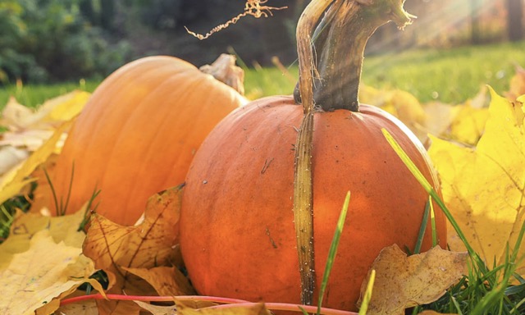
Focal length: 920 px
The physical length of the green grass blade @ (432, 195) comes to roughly 0.114 metres.
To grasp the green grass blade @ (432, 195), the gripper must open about 0.004 metres.
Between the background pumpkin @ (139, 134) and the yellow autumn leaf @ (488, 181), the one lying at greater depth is the background pumpkin.
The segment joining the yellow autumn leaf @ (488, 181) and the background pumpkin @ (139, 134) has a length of 0.334 metres.
